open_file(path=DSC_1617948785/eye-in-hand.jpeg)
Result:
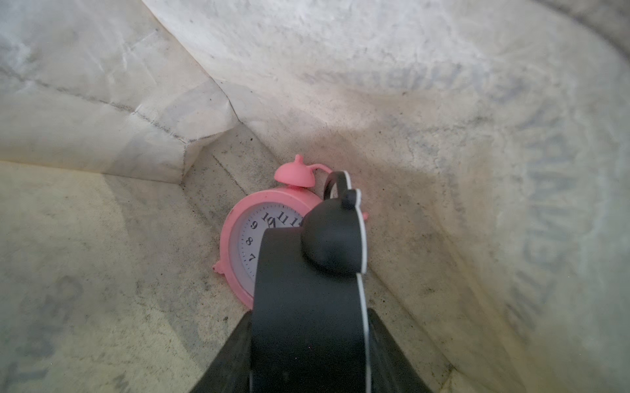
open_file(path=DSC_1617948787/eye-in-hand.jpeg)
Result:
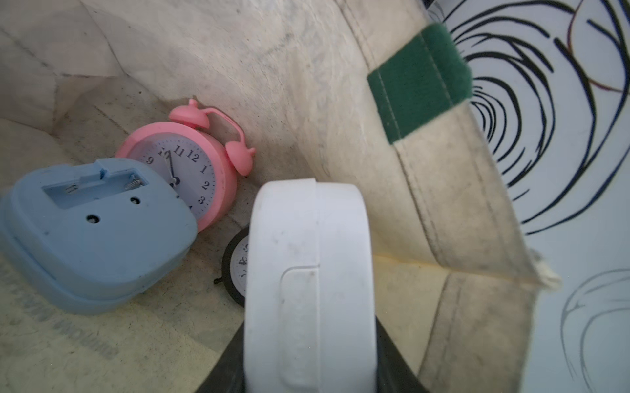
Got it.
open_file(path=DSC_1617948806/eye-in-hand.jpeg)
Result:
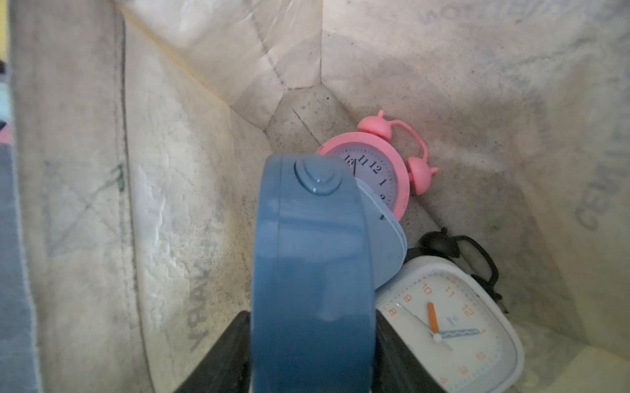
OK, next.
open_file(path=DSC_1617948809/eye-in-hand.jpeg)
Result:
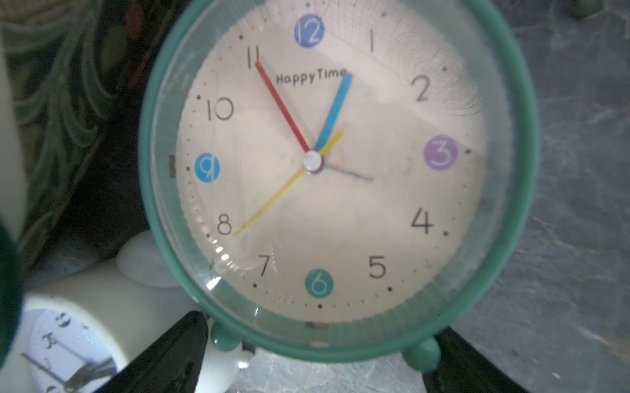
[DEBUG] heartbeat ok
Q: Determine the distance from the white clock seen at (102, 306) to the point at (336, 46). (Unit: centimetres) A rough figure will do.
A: ~13 centimetres
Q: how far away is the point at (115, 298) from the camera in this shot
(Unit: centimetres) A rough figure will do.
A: ~9 centimetres
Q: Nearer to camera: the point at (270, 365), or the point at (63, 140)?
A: the point at (63, 140)
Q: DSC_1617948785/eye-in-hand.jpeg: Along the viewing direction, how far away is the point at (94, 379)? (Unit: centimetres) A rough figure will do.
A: ~11 centimetres
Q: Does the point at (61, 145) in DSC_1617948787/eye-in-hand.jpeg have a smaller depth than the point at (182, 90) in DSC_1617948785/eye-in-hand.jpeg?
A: nope
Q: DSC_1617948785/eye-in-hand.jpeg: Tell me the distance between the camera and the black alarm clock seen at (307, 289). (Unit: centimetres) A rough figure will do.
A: ~8 centimetres
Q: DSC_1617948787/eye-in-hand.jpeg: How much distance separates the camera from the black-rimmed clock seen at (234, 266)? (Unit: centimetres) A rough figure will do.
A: ~23 centimetres
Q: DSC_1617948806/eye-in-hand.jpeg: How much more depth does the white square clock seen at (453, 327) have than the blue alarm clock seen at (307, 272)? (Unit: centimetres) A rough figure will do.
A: ~9 centimetres
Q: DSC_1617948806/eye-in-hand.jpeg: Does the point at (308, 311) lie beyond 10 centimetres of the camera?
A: nope
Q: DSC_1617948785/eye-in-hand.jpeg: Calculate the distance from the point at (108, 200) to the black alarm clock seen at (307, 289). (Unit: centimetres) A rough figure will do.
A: ~17 centimetres
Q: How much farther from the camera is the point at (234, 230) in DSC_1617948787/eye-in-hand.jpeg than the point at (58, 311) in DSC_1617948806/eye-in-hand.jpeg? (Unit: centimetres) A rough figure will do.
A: 20 centimetres
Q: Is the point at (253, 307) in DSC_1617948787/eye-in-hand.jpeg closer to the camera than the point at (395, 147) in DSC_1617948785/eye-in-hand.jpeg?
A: yep
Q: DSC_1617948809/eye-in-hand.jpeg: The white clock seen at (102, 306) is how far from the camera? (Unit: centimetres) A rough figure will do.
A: ~8 centimetres
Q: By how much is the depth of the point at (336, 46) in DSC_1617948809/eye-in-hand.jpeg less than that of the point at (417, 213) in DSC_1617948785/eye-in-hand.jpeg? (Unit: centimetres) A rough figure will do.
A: 8 centimetres
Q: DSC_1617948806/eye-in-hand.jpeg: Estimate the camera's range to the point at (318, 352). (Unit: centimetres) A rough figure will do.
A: ~7 centimetres
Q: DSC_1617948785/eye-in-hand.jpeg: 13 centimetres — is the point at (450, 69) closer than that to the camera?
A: yep
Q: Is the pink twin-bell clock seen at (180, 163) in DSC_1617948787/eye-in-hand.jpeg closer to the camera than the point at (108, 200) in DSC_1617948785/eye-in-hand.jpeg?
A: nope
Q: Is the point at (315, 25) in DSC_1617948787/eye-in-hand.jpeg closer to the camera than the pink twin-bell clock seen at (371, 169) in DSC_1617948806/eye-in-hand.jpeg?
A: yep
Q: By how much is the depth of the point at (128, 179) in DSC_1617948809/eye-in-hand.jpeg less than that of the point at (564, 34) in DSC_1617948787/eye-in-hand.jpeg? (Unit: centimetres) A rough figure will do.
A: 10 centimetres
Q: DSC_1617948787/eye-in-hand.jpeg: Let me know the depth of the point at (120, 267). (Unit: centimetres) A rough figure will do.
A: ~14 centimetres
